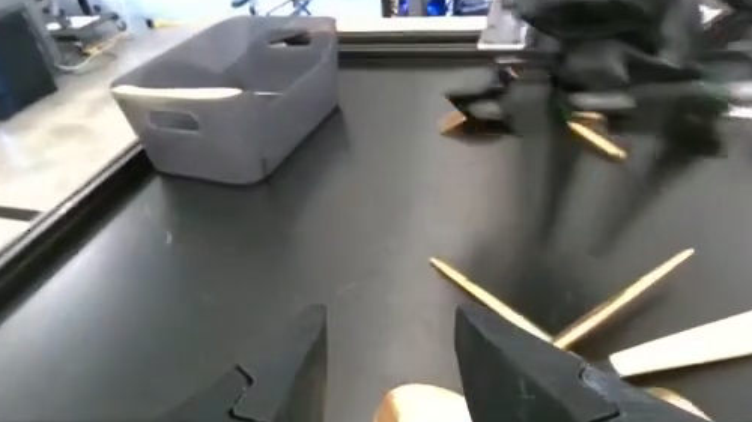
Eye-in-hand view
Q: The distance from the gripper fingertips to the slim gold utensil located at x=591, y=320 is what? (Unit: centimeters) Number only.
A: 19.2
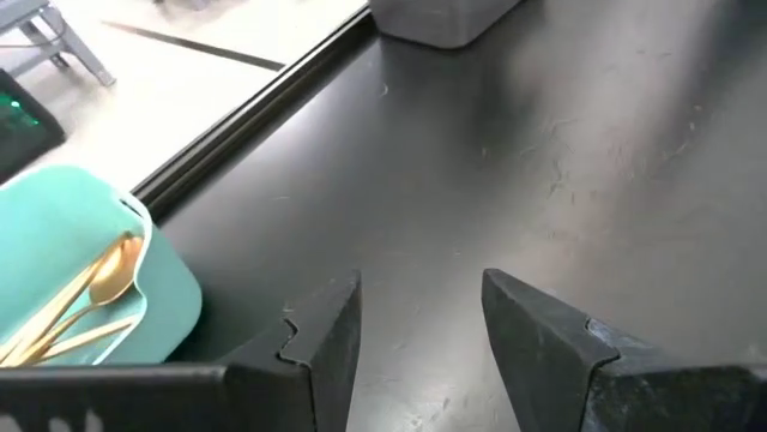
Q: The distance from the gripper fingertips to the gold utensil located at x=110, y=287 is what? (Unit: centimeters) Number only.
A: 26.2
